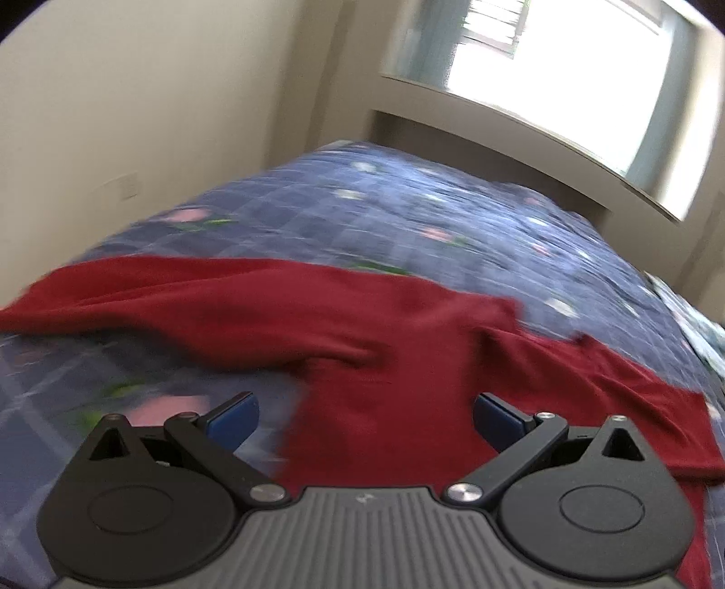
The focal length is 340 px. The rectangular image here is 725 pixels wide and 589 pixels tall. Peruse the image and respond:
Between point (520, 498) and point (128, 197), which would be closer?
point (520, 498)

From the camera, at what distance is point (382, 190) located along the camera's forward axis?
0.64 meters

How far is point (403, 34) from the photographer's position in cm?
133.7

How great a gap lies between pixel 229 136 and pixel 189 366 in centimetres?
151.6

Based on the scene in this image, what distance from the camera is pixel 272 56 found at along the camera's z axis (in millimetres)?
1269

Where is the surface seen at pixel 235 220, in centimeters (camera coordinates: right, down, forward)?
(-16.1, -11.4, 37.9)

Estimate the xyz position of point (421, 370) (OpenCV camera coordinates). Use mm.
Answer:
(39, 41, 239)

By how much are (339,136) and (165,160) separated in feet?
2.96

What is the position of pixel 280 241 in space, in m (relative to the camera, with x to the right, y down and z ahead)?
(-0.098, -0.082, 0.366)

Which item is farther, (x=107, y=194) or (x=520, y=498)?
(x=107, y=194)

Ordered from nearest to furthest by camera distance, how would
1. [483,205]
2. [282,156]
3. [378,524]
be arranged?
[378,524], [483,205], [282,156]

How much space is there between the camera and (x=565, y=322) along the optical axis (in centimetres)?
40.9

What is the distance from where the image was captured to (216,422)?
98mm

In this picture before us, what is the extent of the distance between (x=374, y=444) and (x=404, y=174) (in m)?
0.76

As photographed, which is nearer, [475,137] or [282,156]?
[475,137]

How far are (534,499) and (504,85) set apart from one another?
2382 millimetres

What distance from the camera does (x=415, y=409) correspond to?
8.31 inches

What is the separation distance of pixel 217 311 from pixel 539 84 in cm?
237.4

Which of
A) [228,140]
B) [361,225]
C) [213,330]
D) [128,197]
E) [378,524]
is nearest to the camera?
[378,524]

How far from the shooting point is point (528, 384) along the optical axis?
0.24m

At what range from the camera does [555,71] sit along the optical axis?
1.51m

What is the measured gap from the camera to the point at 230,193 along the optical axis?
1.457 feet

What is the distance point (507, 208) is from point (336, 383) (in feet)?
2.79
